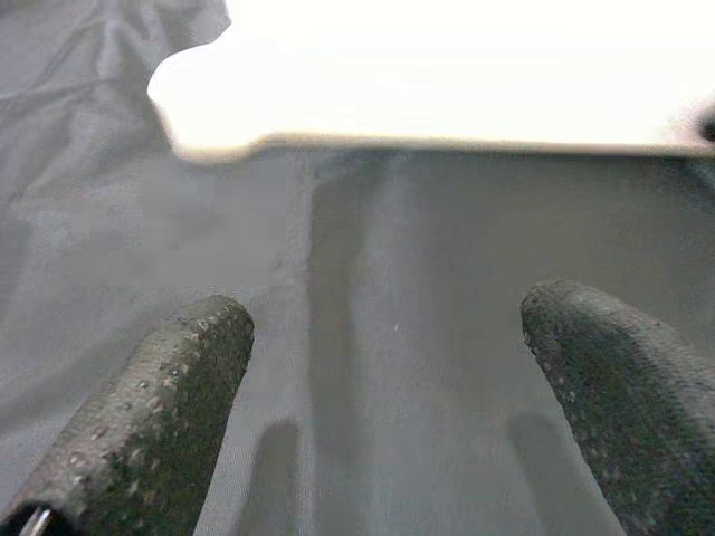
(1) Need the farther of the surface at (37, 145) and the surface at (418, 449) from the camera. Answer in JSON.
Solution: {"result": "surface at (37, 145)"}
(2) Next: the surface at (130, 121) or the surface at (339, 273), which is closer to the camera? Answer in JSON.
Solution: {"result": "surface at (339, 273)"}
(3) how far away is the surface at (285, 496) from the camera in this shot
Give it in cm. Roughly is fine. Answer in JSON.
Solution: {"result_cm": 13}
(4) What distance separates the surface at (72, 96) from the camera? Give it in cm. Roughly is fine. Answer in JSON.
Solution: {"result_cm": 29}
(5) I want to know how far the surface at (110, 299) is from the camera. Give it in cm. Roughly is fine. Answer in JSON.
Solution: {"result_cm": 18}
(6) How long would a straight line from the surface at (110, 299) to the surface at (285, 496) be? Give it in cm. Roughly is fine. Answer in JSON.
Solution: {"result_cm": 11}
